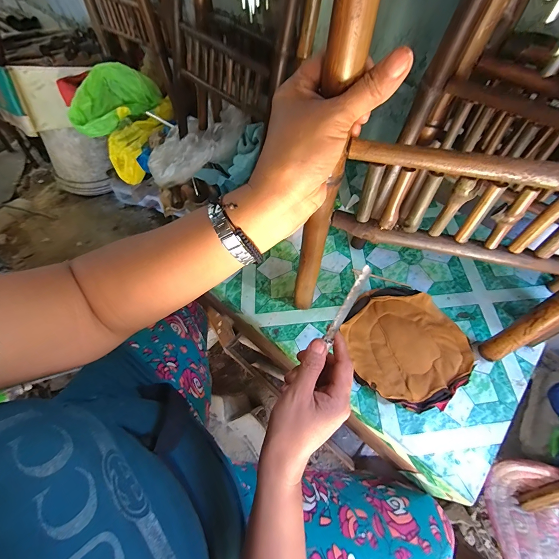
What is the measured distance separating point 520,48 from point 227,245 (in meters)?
0.389

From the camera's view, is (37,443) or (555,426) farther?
(555,426)

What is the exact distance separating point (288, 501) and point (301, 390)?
3.69 inches

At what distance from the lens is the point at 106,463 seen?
9.30 inches

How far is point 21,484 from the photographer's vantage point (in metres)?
0.186

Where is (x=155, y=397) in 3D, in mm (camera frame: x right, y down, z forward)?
(-180, 171, 425)

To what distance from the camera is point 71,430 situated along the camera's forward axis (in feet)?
0.766

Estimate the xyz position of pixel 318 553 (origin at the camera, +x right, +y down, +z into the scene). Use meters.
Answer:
(0.047, 0.331, 0.355)

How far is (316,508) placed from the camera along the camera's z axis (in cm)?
39.0

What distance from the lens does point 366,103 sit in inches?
7.65

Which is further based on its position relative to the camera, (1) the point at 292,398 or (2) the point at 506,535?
(2) the point at 506,535

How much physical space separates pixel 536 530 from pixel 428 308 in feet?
1.700

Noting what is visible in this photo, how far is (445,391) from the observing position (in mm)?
377

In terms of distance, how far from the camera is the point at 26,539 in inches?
6.74

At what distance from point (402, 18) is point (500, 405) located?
22.05 inches

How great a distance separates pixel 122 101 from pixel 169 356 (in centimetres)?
78.6

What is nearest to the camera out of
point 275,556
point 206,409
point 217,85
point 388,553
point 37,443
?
point 37,443

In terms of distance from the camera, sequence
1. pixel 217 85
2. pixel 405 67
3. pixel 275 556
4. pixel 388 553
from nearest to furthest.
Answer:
pixel 405 67 → pixel 275 556 → pixel 388 553 → pixel 217 85

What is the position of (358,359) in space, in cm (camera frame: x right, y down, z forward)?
(10.8, 10.9, 40.0)

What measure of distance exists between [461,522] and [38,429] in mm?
1010

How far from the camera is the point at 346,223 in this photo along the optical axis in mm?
296

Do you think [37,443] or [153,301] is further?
[153,301]

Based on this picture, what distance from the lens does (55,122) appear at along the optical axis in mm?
977
